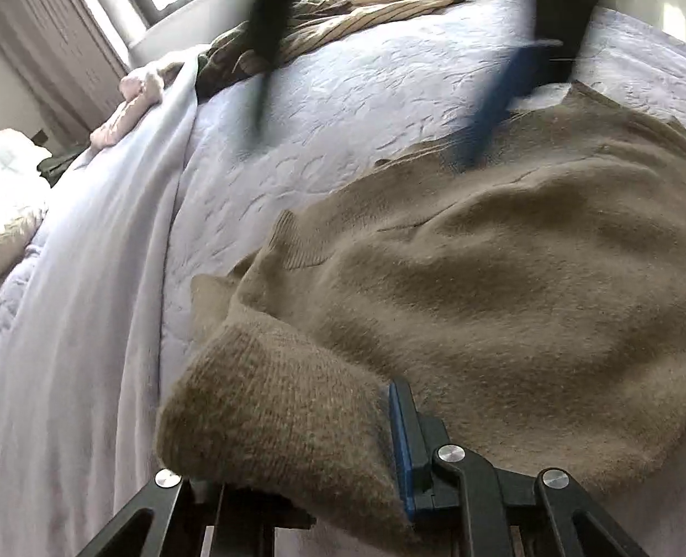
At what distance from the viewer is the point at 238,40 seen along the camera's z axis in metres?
0.68

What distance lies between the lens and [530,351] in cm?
13.7

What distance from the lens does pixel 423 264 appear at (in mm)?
185

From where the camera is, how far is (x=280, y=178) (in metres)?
0.33

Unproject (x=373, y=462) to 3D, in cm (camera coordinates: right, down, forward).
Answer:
(0.7, 4.7, 7.8)

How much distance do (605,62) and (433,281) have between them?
417 mm

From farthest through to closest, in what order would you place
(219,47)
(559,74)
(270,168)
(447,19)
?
(219,47), (447,19), (270,168), (559,74)

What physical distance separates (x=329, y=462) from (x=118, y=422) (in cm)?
23.8

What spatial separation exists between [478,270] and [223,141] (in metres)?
0.42

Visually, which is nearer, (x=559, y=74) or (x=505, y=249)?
(x=559, y=74)

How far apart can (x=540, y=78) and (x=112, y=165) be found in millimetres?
788

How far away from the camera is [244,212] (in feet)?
1.04

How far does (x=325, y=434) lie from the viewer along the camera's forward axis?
7.8 centimetres

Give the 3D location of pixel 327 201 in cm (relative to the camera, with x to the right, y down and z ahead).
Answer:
(-1.2, -6.2, 27.0)

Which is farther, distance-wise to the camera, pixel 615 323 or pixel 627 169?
pixel 627 169

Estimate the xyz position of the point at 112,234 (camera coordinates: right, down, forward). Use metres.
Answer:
(-0.293, -0.059, 0.359)

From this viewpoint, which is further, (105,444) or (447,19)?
(447,19)

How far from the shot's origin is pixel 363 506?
0.07m

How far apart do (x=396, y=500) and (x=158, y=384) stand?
22.7 centimetres

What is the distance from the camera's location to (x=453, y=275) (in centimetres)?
17.5

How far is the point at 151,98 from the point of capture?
0.71m

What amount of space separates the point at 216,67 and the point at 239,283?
2.403 feet

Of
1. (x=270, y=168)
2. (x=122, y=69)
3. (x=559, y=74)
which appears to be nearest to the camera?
(x=559, y=74)
